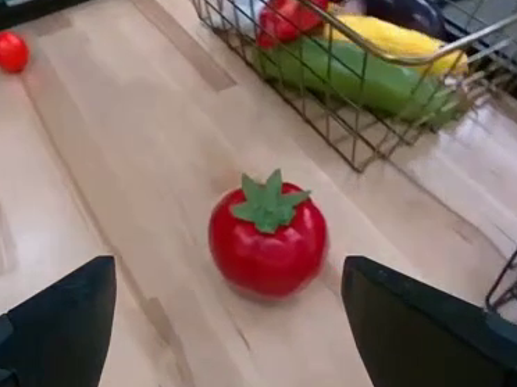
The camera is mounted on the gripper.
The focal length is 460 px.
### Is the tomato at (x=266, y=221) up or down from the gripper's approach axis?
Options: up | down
down

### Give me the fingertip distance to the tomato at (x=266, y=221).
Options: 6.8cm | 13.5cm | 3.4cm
13.5cm

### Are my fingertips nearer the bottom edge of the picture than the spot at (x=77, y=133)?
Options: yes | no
yes

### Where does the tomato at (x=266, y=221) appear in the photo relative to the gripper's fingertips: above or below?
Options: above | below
above

